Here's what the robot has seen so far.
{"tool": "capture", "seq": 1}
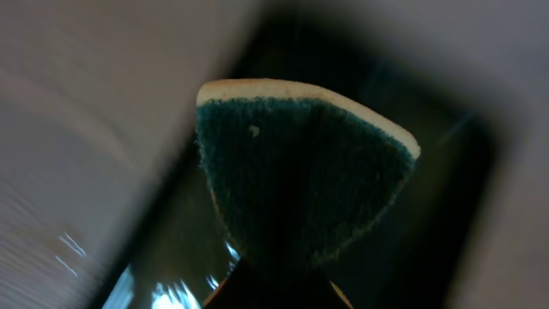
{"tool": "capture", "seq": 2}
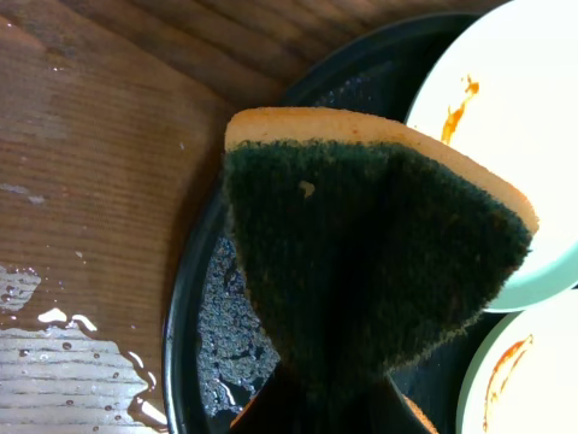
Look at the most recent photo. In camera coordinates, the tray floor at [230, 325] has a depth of 20 centimetres.
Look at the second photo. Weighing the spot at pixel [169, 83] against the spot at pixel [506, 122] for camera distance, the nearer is the spot at pixel [169, 83].
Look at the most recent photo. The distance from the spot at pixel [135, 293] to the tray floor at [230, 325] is 5 centimetres.
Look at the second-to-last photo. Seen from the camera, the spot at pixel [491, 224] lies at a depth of 21 centimetres.
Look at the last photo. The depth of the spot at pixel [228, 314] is 20 centimetres.
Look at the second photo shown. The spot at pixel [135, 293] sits 19 centimetres from the camera.
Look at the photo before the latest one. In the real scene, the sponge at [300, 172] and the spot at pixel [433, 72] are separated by 21 centimetres, point to point.
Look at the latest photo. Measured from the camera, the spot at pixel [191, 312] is 19 centimetres away.
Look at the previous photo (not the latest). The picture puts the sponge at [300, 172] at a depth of 7 centimetres.
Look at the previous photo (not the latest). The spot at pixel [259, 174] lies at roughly 7 centimetres from the camera.
